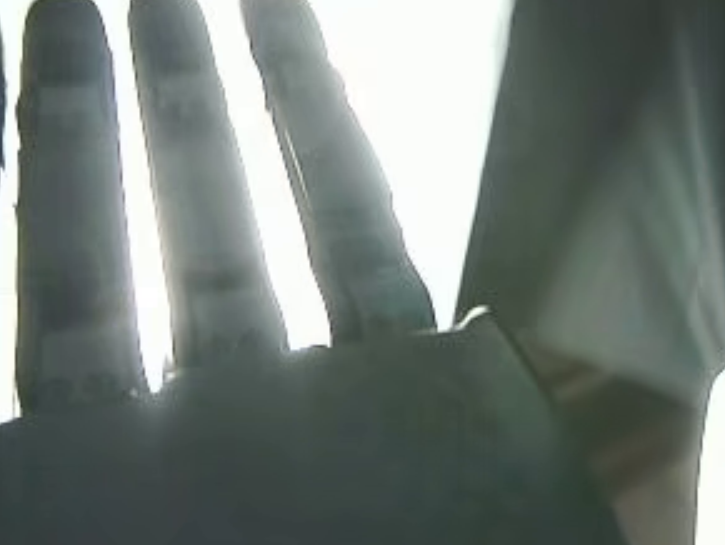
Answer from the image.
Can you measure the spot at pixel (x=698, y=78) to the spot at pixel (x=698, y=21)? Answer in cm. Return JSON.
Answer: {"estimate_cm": 6.5}
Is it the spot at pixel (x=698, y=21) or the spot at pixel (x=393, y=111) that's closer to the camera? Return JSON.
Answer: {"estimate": "spot at pixel (x=393, y=111)"}
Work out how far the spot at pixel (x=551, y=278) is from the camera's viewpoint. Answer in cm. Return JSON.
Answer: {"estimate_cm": 100.9}
